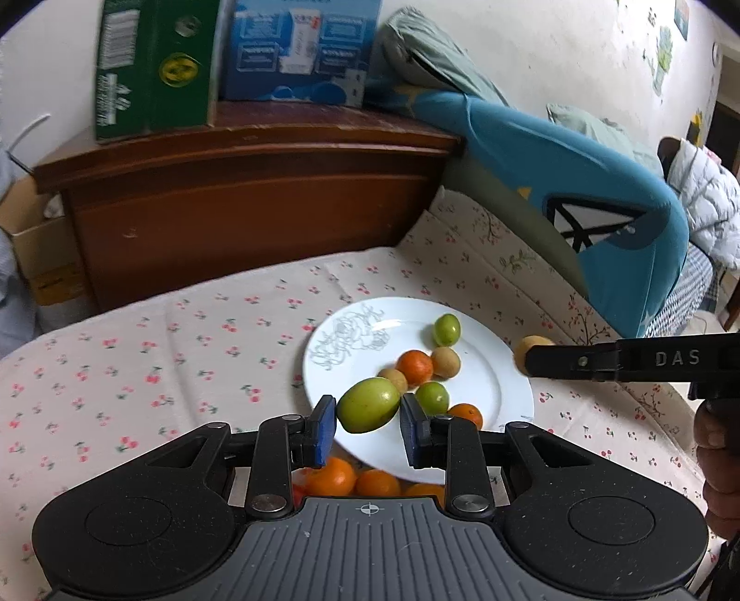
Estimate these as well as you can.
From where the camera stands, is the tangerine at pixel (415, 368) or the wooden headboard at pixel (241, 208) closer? the tangerine
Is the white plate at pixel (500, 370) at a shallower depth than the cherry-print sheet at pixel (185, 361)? no
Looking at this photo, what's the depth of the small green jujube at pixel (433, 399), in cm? roughly 25.2 centimeters
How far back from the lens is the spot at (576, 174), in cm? roughly 28.2 centimeters
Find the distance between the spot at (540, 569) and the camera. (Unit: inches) roughly 1.5 inches
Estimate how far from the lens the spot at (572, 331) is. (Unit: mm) roughly 323 millimeters
